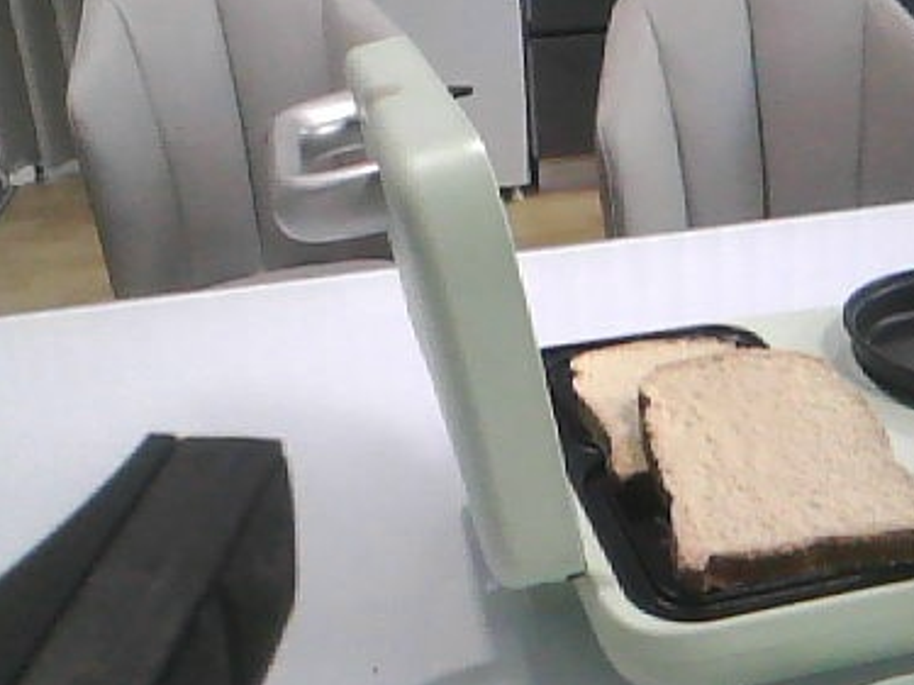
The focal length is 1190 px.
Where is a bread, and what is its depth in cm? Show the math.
Pixel: (783, 483)
Endpoints: (658, 482), (889, 445)
Span in the image = √((889 - 658)² + (482 - 445)²) = 234 px
Physical span ≈ 9.9 cm
Distance = focal length · physical span / span in the image = 1190 · 9.9 / 234 = 50.3 cm
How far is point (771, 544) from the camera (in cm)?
44.6
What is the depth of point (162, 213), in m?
1.617
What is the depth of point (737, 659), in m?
0.435
